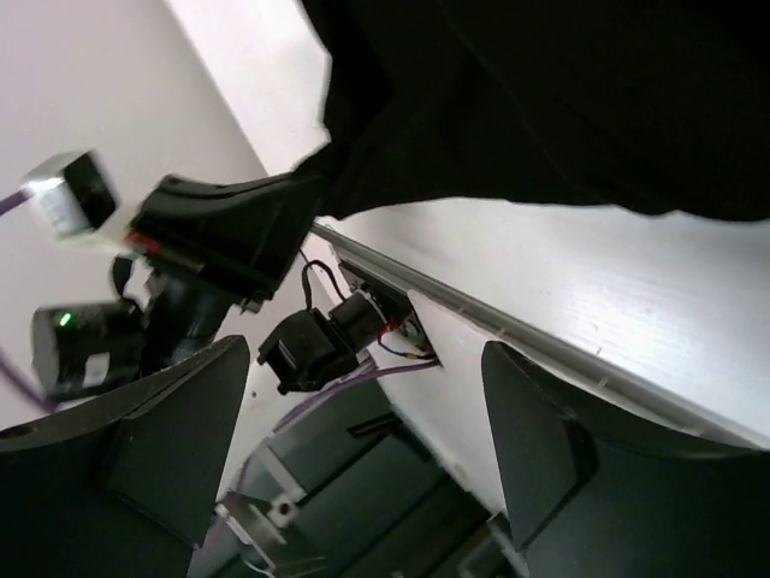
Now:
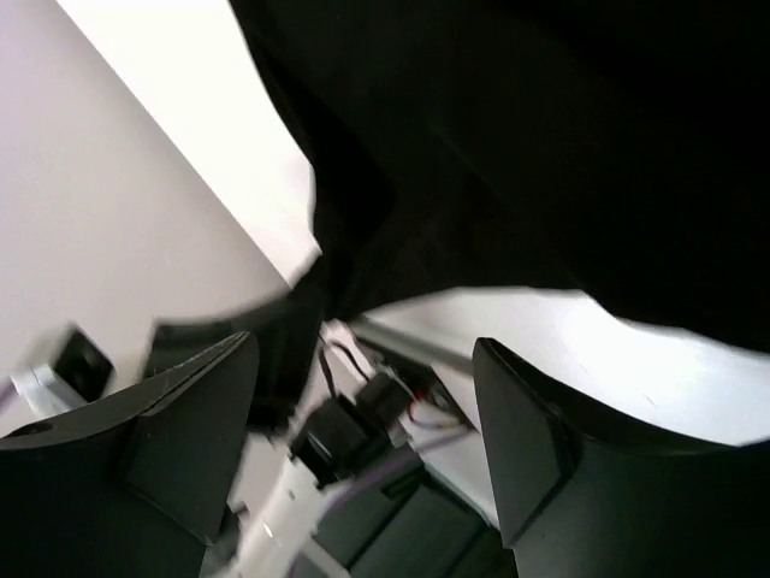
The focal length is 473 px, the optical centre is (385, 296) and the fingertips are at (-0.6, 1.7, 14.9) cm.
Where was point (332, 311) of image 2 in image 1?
[327, 205]
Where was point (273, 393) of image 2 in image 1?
[255, 264]
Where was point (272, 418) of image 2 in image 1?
[249, 291]
